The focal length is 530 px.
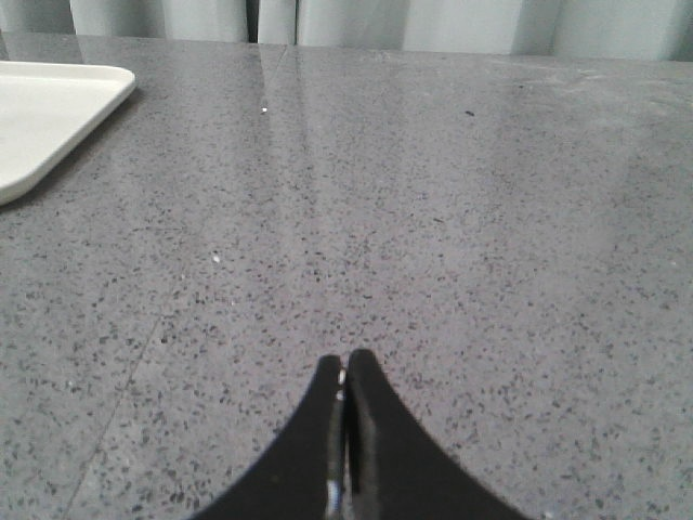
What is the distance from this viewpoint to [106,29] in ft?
1.938

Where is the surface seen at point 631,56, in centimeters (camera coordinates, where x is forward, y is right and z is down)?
(59.3, 31.8, -21.0)

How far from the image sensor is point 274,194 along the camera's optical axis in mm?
301

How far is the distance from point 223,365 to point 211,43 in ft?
1.534

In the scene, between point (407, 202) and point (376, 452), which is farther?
point (407, 202)

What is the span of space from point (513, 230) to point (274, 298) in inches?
5.24

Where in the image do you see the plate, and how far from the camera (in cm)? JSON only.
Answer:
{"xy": [49, 114], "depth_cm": 38.1}

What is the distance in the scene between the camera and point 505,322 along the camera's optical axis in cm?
21.9

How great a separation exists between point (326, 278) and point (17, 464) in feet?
0.424

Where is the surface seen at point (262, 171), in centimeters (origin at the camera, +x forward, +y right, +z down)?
(32.6, -4.9, -4.6)

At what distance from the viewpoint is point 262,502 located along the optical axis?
2.51 inches

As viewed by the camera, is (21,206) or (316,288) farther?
(21,206)

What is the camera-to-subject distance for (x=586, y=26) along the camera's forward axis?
22.99 inches

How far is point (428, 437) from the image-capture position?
8.0cm

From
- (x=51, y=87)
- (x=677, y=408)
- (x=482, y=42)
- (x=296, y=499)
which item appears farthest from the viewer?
(x=482, y=42)

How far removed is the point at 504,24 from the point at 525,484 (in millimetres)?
534

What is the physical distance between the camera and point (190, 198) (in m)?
0.294

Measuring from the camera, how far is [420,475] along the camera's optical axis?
0.227ft
